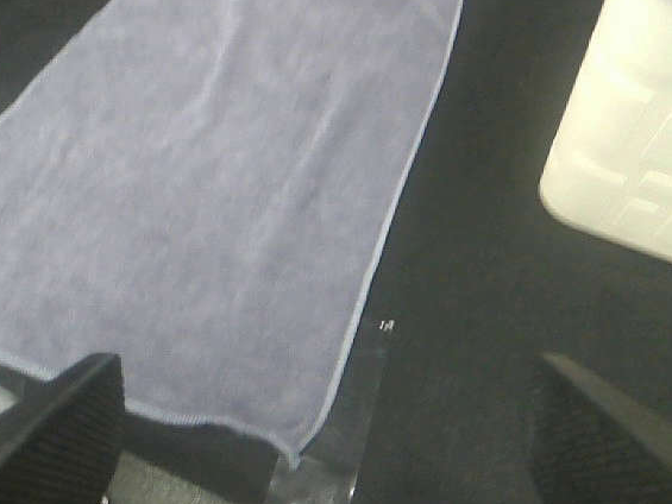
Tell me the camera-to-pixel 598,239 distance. 37.7 cm
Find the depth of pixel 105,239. 37.8 cm
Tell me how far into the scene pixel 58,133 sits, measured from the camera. 42.7 cm
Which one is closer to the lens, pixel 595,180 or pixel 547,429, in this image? pixel 547,429
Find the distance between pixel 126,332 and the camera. 35.1 cm
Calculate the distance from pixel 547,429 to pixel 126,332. 29.0 cm
